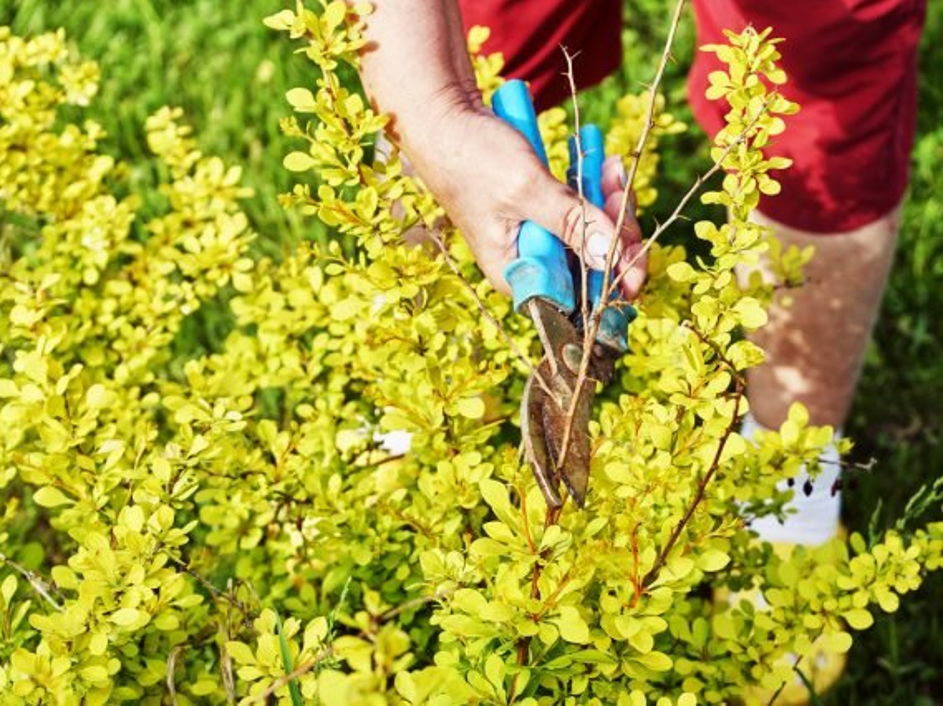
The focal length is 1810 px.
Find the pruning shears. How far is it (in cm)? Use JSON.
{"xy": [559, 319], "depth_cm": 81.8}
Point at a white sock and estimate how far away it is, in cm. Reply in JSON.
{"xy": [802, 506], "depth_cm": 112.3}
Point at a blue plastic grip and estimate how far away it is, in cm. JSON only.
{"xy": [532, 237], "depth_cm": 84.4}
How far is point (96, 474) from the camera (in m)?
0.831
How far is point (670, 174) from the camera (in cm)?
146.1
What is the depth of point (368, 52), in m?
0.863
